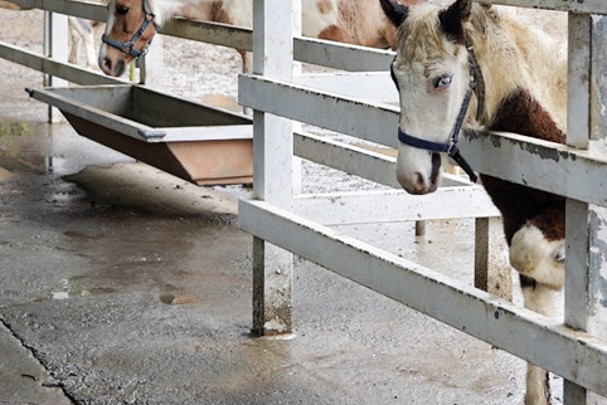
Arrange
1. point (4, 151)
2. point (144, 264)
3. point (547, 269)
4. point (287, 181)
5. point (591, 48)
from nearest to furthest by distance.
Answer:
1. point (591, 48)
2. point (547, 269)
3. point (287, 181)
4. point (144, 264)
5. point (4, 151)

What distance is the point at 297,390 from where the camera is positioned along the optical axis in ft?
15.3

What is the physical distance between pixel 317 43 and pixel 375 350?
2.13 m

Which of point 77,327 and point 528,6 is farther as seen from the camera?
point 77,327

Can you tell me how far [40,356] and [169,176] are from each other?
11.9 feet

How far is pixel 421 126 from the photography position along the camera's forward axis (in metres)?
3.74

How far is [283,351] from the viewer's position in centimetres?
508

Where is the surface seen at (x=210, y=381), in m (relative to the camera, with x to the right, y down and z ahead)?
(-0.31, 0.60, 4.74)

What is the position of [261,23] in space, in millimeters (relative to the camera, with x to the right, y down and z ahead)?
(-156, -662, 5054)

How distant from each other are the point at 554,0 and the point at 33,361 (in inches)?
96.4

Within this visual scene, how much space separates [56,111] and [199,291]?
16.8ft

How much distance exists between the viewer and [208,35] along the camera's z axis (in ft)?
26.8

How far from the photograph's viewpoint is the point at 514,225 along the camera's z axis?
4111 mm

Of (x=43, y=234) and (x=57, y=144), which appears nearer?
(x=43, y=234)

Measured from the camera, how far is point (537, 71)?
4.07 meters

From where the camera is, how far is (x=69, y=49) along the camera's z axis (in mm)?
13143

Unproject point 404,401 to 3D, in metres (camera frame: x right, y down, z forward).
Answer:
(0.33, 0.65, 4.56)

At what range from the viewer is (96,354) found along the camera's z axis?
16.5 ft

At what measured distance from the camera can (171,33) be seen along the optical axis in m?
8.95

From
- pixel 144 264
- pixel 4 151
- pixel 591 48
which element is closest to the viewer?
pixel 591 48

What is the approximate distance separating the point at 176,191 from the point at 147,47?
1673 millimetres

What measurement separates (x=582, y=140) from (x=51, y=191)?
504 centimetres
